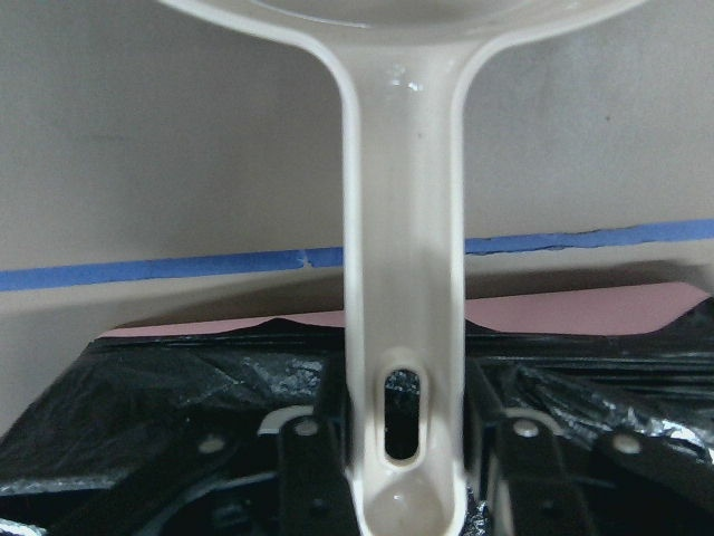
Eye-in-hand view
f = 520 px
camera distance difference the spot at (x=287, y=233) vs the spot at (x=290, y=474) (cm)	13.0
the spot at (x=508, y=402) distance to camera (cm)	15.9
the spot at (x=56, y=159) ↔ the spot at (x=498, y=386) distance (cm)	18.5
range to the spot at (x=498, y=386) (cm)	16.3
